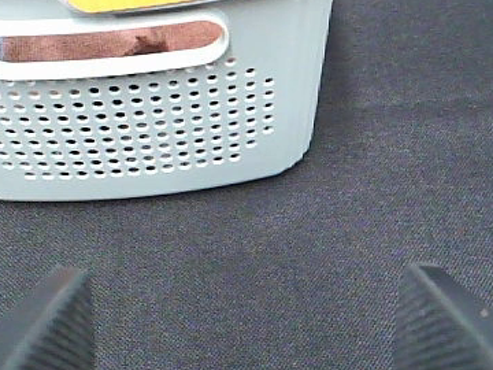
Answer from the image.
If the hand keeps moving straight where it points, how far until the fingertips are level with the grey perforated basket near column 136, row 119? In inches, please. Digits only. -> 9.8
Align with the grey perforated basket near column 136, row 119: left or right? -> left
